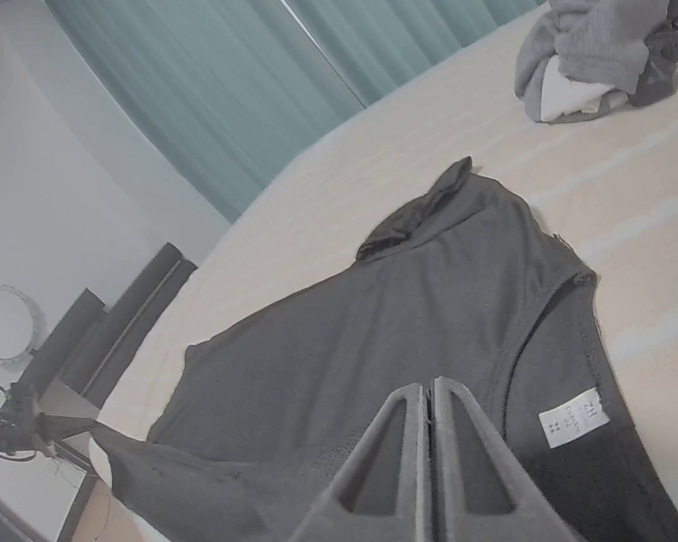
> What is the depth value of the spot at pixel column 599, row 347 (inches)? No need to be exact.
6 inches
> Quick one: the spot at pixel column 653, row 29 or the spot at pixel column 655, row 315, which is farther out from the camera?
the spot at pixel column 653, row 29
> Report the depth value at the spot at pixel column 634, row 91. [inches] No need to be exact.
8 inches
> Need depth of the spot at pixel column 213, row 85 from the camera. [inches] No need to be exact.
73 inches
> Could you estimate how far the spot at pixel column 258, row 109 is from the camera (inches)? No need to be exact.
74 inches
> does the camera sit more than 50 inches from the spot at pixel column 206, row 91
True or false?
true
> How far would I have to move to get from the spot at pixel column 213, row 85 to the spot at pixel column 599, row 347 in a straight line (inches)? No need to be exact.
89 inches
